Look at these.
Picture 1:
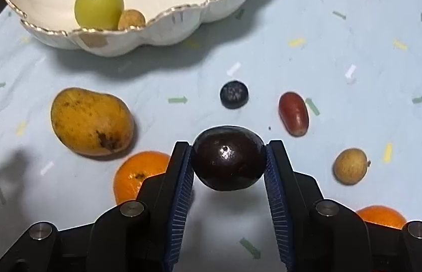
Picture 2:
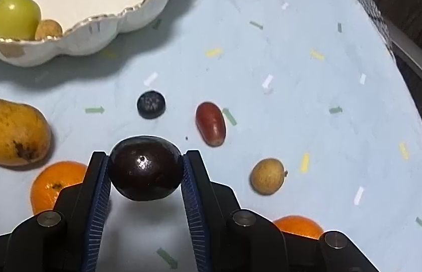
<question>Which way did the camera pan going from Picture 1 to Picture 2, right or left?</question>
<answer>right</answer>
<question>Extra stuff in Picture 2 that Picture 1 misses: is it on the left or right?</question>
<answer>right</answer>
